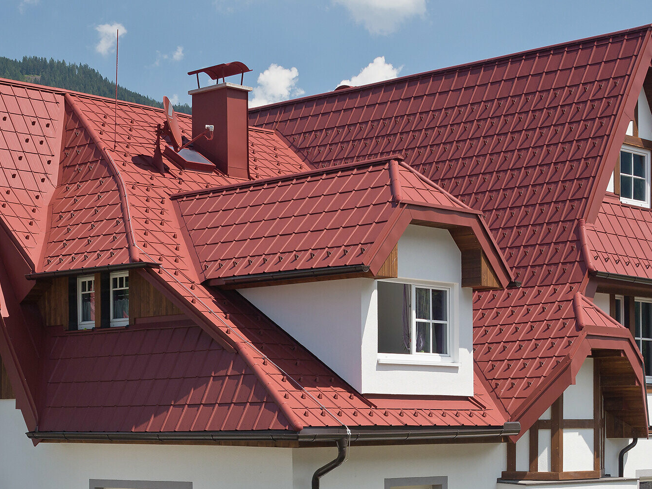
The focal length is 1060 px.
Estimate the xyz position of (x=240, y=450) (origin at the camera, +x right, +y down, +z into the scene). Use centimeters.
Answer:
(-113, 273, 1410)

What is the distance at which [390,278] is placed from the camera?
14.9 m

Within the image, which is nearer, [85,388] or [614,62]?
[85,388]

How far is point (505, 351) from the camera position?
55.9ft

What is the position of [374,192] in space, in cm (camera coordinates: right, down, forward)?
(69, -73, 1515)

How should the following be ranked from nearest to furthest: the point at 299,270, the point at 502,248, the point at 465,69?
the point at 299,270 < the point at 502,248 < the point at 465,69

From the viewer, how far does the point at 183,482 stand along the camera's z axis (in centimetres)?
1460

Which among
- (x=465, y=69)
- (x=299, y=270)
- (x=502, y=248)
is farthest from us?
(x=465, y=69)

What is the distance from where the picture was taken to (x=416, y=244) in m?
15.5

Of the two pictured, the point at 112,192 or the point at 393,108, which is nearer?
the point at 112,192

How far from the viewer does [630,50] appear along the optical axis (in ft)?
64.6

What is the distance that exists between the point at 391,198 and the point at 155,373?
415cm

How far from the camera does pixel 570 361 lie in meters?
16.0

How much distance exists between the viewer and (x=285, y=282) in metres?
15.1

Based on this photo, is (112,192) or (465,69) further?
(465,69)

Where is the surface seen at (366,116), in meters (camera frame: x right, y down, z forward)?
(0.88, -2.79, 23.26)

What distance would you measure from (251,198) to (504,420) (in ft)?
17.1

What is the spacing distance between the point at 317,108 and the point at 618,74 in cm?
743

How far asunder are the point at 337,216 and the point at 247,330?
209 centimetres

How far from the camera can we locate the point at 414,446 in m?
15.4

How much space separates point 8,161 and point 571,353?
9.85 metres

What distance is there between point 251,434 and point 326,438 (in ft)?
3.02

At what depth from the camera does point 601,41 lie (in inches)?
802
